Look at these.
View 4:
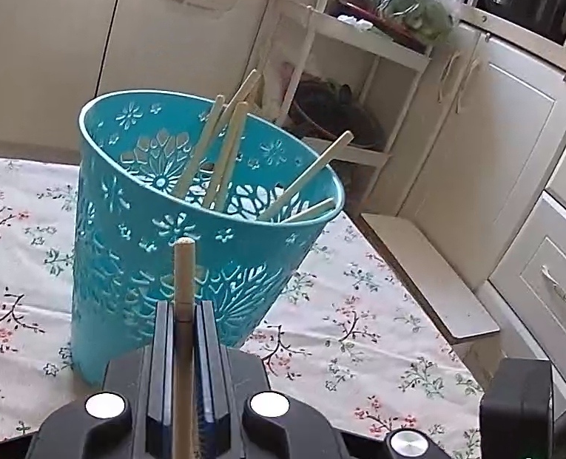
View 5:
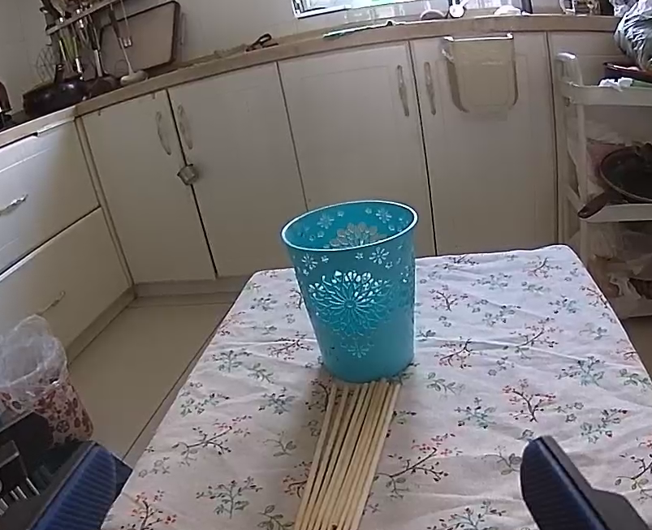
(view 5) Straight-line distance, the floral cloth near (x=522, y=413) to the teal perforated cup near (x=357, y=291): 19.1 centimetres.
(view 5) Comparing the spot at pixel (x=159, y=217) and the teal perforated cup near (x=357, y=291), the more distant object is the spot at pixel (x=159, y=217).
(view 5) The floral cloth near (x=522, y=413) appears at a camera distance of 41.9 centimetres.
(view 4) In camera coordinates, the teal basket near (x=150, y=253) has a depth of 17.9 centimetres.
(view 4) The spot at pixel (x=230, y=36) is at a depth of 107.8 centimetres.
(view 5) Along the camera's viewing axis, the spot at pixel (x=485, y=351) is 51.7 centimetres out.
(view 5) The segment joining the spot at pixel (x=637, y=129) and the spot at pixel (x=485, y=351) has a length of 100.5 centimetres.
